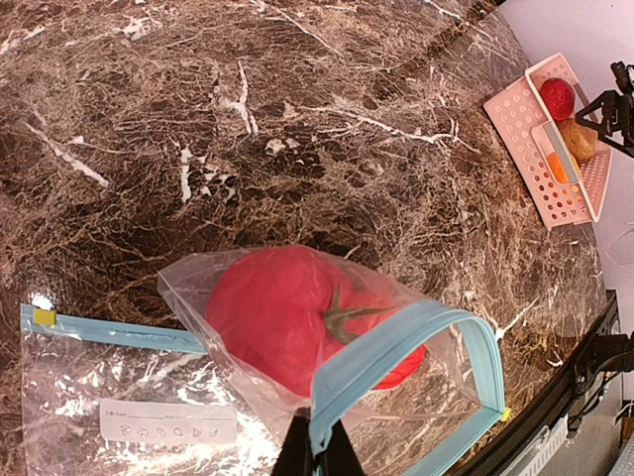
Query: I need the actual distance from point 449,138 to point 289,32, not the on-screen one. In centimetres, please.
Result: 19.8 cm
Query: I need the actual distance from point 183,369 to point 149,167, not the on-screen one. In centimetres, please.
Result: 13.2 cm
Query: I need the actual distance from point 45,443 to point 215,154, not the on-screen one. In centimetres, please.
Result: 22.8 cm
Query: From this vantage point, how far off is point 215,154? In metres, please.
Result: 0.226 m
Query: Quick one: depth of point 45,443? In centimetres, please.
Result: 14.0 cm
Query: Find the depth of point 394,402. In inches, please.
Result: 9.7 in
